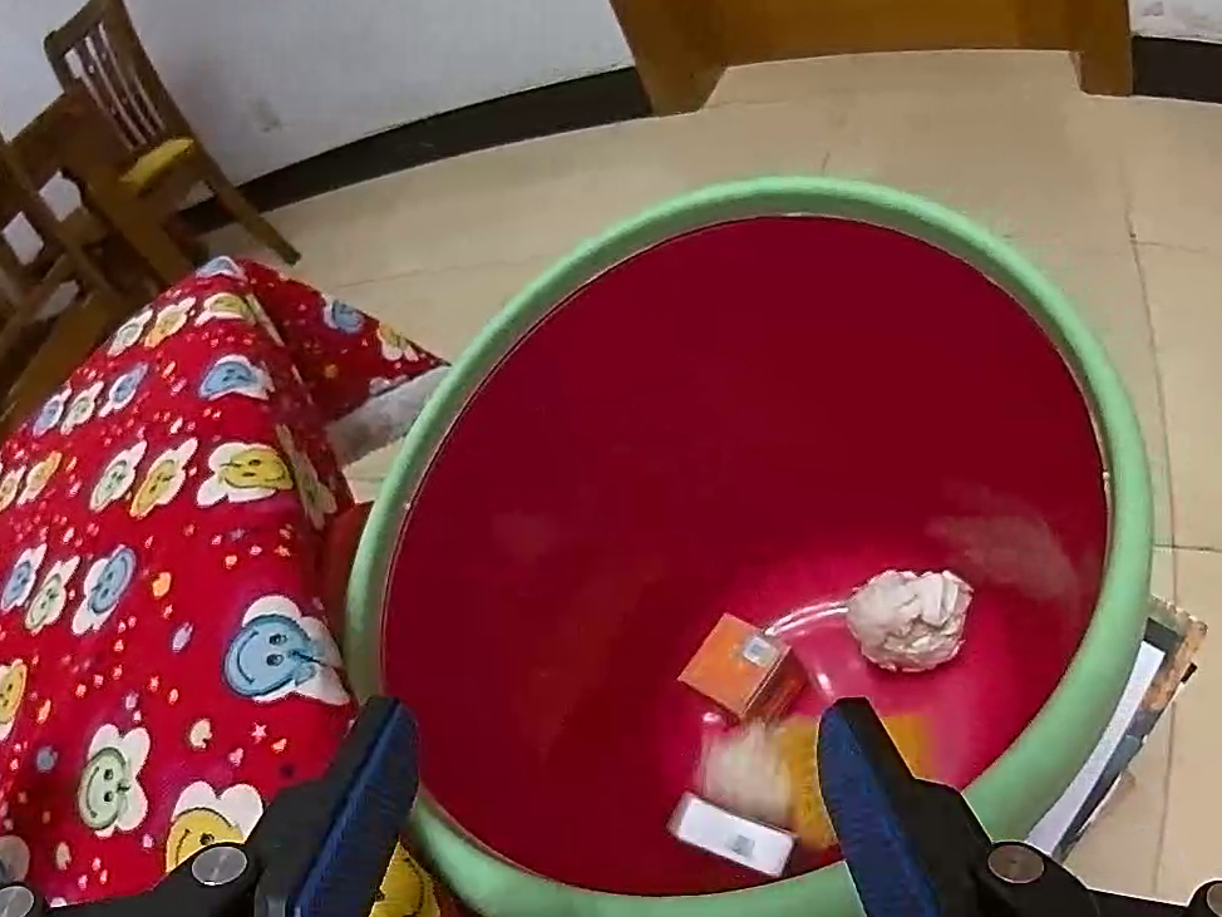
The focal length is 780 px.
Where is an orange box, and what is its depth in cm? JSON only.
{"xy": [743, 665], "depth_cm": 38.6}
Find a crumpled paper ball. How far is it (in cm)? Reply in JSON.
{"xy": [912, 615], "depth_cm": 35.4}
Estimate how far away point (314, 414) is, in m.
0.36
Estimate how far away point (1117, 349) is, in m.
0.79
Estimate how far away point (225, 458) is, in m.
0.25
